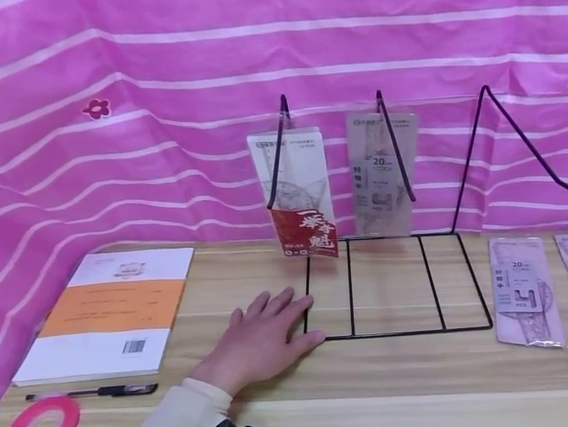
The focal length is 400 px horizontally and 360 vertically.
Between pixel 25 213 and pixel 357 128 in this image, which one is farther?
pixel 25 213

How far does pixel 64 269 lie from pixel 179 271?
16.6 centimetres

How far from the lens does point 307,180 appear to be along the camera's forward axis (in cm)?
49.0

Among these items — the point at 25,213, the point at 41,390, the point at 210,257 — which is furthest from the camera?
the point at 210,257

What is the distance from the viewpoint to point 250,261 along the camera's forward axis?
2.170 ft

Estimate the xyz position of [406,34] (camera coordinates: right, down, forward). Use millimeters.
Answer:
(134, -217, 445)

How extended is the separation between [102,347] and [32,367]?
0.077 m

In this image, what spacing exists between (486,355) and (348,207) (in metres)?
0.297

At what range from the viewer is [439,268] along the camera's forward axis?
0.588 metres

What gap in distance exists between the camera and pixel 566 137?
0.514m

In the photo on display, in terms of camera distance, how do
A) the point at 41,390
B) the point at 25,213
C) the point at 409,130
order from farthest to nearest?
the point at 25,213
the point at 41,390
the point at 409,130

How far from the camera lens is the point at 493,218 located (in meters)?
0.608

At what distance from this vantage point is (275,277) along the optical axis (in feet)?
2.064

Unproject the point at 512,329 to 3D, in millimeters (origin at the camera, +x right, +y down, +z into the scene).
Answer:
(297, 167, 472)

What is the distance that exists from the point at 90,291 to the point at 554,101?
68.0cm

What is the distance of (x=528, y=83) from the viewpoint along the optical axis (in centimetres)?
44.6

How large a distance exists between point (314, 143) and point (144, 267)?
1.209 feet

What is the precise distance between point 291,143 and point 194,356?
1.064 ft

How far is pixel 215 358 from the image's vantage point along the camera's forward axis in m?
0.438

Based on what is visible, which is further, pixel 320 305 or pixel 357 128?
pixel 320 305

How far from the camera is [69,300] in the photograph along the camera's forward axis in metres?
0.631

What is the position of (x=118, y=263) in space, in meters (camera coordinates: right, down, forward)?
(-0.254, 0.089, 0.692)

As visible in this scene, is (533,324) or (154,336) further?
(154,336)
